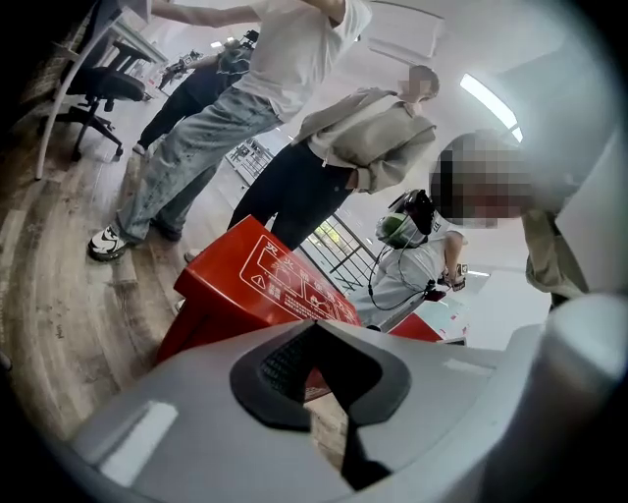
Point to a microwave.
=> no microwave in this image
